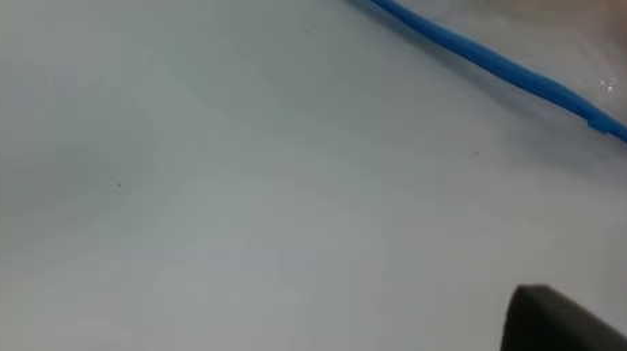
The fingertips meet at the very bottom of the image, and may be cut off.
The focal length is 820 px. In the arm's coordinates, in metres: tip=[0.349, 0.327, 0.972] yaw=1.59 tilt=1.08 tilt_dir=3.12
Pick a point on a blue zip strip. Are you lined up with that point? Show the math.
Blue zip strip: pixel (510, 72)
Going straight down, the gripper lands: below the image
Offset right in the image ≈ 0.146 m
Offset up in the image ≈ 0.209 m
Image right, in the arm's axes = (cos(yaw), sin(yaw)) = (cos(1.59), sin(1.59)) = (-0.019, 1.000)
Image up, in the arm's axes = (-sin(yaw), cos(yaw)) = (-1.000, -0.019)
Move = offset right · image right + offset up · image up = 0.146 · (-0.019, 1.000) + 0.209 · (-1.000, -0.019) = (-0.212, 0.142) m
Target = tip + move = (0.349, 0.327) + (-0.212, 0.142) = (0.137, 0.469) m
Distance to move = √((-0.212)² + 0.142²) = 0.255 m
Lined up (within 0.02 m)? 0.255 ≥ 0.02, so no
